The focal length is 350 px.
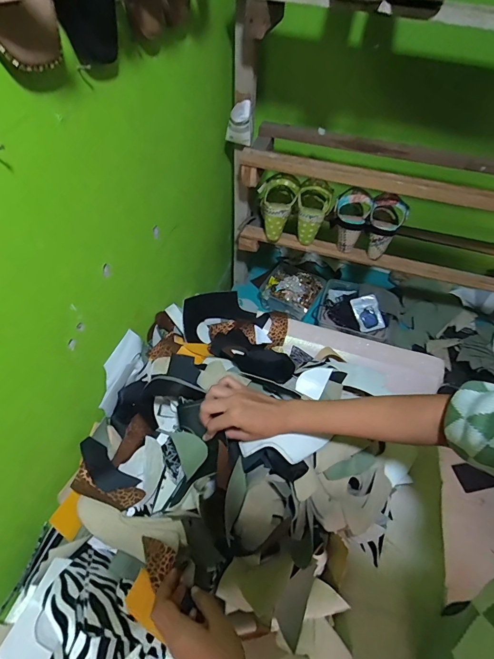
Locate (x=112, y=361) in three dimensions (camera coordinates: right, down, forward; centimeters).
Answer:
(-22.5, 5.4, 59.2)

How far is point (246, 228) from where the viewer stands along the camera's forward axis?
0.931 meters

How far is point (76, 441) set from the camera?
1.911 feet

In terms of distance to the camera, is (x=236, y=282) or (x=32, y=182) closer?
(x=32, y=182)

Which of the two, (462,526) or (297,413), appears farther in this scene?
(462,526)

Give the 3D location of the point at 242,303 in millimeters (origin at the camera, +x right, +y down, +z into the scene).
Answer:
(-12, -64, 865)

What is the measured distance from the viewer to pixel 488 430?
34.9 cm

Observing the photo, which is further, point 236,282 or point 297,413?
point 236,282

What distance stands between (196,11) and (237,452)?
695 millimetres

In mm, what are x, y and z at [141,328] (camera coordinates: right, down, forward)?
(-205, -1, 690)

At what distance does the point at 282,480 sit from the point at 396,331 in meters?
0.650

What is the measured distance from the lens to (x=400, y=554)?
57.4 cm

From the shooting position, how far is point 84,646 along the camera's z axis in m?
0.434

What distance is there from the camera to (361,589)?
21.06 inches

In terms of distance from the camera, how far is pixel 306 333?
85.0 centimetres

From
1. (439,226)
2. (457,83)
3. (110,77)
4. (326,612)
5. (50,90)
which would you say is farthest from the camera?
(439,226)

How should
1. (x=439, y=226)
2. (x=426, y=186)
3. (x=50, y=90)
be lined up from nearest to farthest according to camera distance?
1. (x=50, y=90)
2. (x=426, y=186)
3. (x=439, y=226)

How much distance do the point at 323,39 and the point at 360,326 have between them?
26.96 inches

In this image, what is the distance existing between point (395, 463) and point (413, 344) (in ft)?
1.570

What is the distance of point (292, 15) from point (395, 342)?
83.0 cm

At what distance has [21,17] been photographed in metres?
0.278

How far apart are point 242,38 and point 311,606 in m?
0.931

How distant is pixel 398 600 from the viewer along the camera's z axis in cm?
53.3
